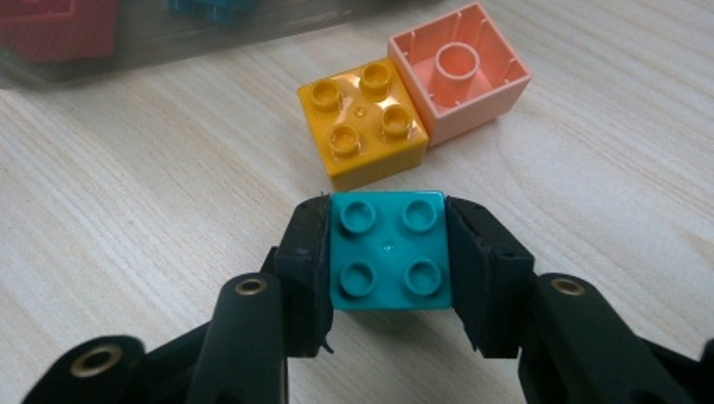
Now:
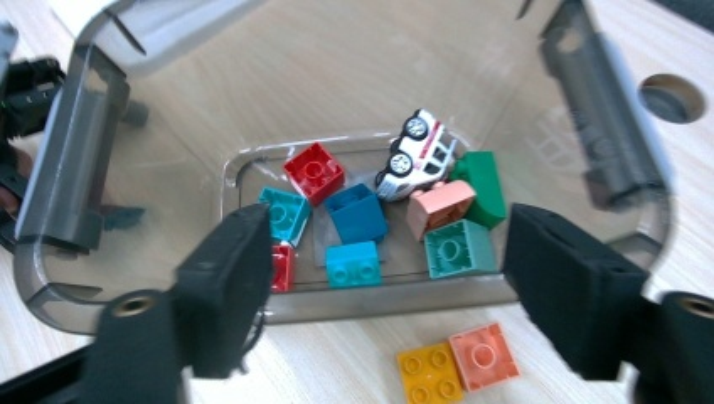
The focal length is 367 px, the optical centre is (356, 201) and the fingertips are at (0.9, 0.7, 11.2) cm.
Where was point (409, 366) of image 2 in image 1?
[321, 98]
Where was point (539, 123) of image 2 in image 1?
out of view
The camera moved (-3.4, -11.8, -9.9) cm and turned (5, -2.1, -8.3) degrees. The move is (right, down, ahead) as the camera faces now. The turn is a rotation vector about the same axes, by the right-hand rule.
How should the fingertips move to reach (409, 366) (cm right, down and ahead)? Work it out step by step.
Same point in image 1: (321, 98)
Lens distortion: small
With the camera's turn undone = (321, 98) rotated by (-5, 2.1, 8.3) degrees = (348, 129)
Parallax in y = 129 - 366 = -237 px
Pixels from centre = 129 - 201 = -72 px
Depth = (focal length * move down - pixels from centre * move ahead) / parallax = (367 * (-11.8) - (-72) * (-9.9)) / (-237) = (-4330.6 - 712.8) / (-237) = -5043.4 / (-237) = 21.3 cm
Right of the camera = (x - centre x) * depth / focal length = (409 - 356) * 21.3 / 367 = 3.1 cm
Down from the camera = (y - centre y) * depth / focal length = (366 - 201) * 21.3 / 367 = 9.6 cm
From the fingertips = (right, down, depth) - fingertips = (3.1, 9.6, 21.3) - (0.9, 0.7, 11.2) = (2.2, 8.9, 10.1) cm
Between the fingers? no
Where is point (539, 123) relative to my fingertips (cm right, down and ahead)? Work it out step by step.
Same point in image 1: out of view, so can't triangulate
Depth by eye: about 19.5 cm
Right of the camera = (x - centre x) * depth / focal length = (539 - 356) * 19.5 / 367 = 9.7 cm
Down from the camera = (y - centre y) * depth / focal length = (123 - 201) * 19.5 / 367 = -4.1 cm
From the fingertips = (right, down, depth) - fingertips = (9.7, -4.1, 19.5) - (0.9, 0.7, 11.2) = (8.8, -4.8, 8.3) cm
Between the fingers? no
